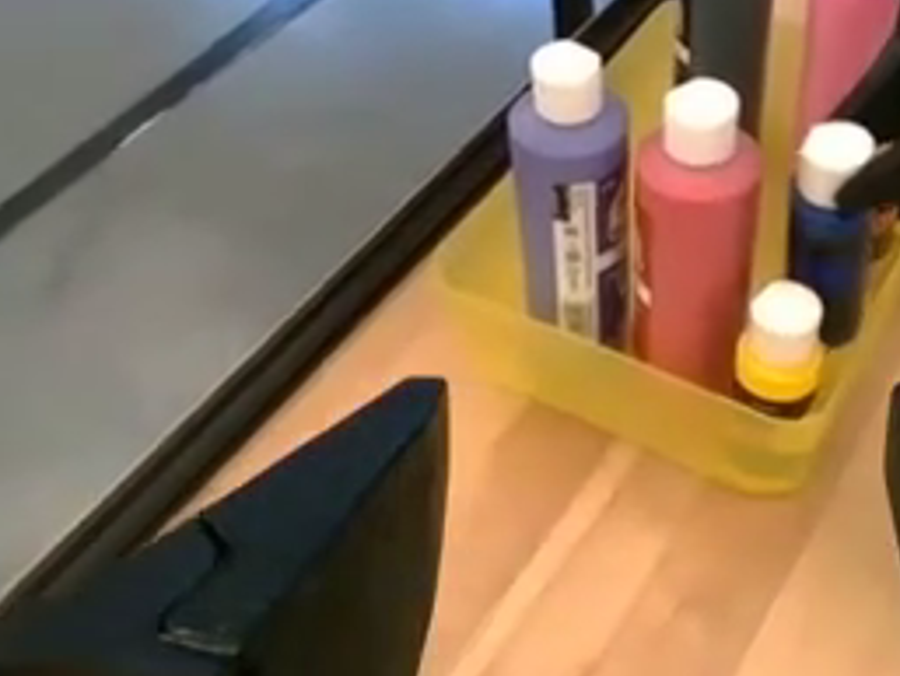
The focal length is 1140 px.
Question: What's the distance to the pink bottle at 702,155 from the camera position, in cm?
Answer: 42.0 cm

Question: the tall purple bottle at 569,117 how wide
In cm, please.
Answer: 4.3 cm

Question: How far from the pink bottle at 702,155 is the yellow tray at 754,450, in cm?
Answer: 12.6 cm

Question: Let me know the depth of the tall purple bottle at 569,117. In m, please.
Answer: 0.442 m

